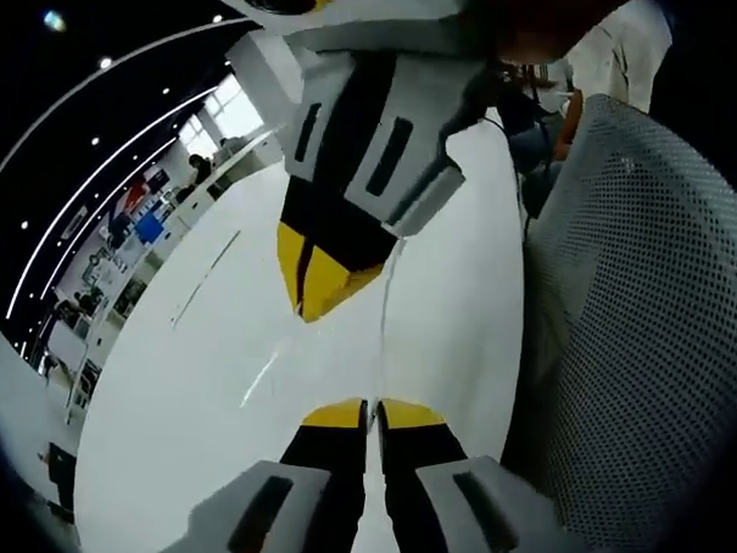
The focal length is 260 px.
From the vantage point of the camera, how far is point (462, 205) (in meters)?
0.301

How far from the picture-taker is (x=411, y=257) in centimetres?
27.7

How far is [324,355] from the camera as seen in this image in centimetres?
23.7

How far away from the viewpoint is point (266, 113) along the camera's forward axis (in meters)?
3.601

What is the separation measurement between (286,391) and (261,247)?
30.6 cm

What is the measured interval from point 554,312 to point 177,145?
755.0 centimetres

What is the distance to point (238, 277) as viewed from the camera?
1.370 feet

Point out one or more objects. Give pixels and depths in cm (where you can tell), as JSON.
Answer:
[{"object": "thin clear plastic resealable bag", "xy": [386, 306]}, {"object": "glossy white table", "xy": [215, 389], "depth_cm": 26.1}]

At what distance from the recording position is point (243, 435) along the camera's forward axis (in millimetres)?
204

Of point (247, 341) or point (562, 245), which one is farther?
point (247, 341)

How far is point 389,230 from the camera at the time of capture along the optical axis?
3.52 inches

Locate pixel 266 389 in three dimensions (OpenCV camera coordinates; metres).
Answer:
(-0.107, 0.117, 0.235)

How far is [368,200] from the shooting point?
8.7 cm

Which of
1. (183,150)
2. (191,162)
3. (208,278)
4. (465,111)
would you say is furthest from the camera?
(183,150)

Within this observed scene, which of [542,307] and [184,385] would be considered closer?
[542,307]

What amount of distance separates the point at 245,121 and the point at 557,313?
5.814 m

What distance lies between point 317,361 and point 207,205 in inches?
102.60

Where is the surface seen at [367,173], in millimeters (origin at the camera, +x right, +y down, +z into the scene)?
(0, -36, 85)
